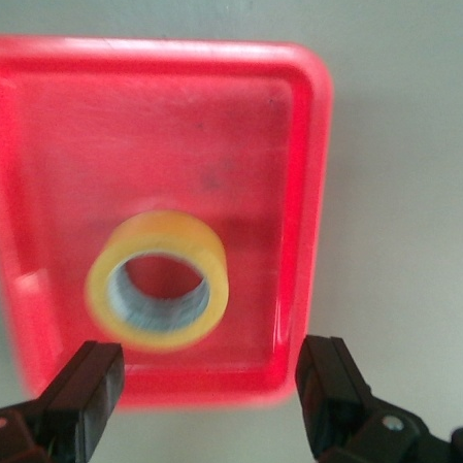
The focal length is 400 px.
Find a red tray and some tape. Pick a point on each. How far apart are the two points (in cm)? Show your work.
Red tray: at (60, 135), depth ≈ 31.4 cm
Tape: at (163, 234), depth ≈ 30.8 cm
Difference across the image ≈ 11.4 cm
Depth difference = 31.4 - 30.8 = 0.6 cm
Total distance = √(difference across the image² + depth difference²) = √(11.4² + 0.6²) = 11.4 cm
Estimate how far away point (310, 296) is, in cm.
39.0
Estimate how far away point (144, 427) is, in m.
0.44
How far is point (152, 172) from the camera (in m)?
0.33
